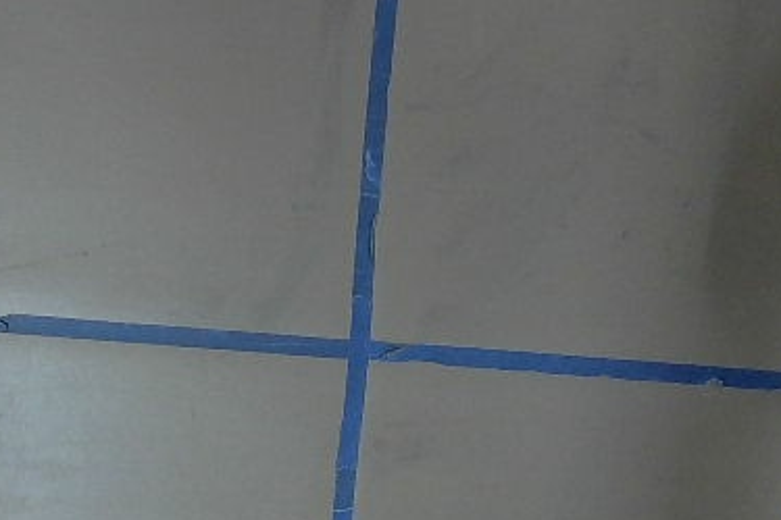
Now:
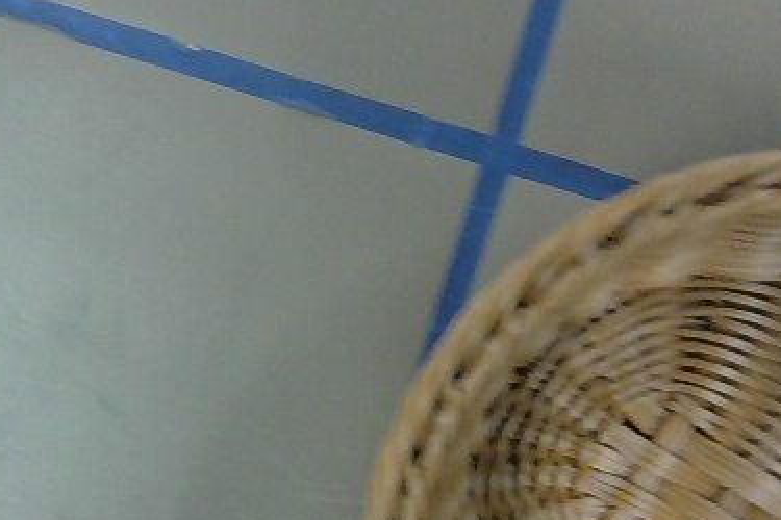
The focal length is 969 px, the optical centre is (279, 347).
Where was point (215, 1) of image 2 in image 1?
out of view
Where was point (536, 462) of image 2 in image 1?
out of view
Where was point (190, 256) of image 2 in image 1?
[700, 6]
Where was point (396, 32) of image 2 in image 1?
out of view
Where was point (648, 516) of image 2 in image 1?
out of view
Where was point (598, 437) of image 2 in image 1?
out of view
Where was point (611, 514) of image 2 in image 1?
out of view
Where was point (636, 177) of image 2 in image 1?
out of view
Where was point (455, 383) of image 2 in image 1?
out of view
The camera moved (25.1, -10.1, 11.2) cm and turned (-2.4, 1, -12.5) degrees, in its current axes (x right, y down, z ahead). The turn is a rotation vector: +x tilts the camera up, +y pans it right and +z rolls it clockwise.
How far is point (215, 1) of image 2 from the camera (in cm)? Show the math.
Same point in image 1: out of view, so can't triangulate
Estimated depth ≈ 31.9 cm
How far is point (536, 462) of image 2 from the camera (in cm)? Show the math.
Same point in image 1: out of view, so can't triangulate
Estimated depth ≈ 33.8 cm
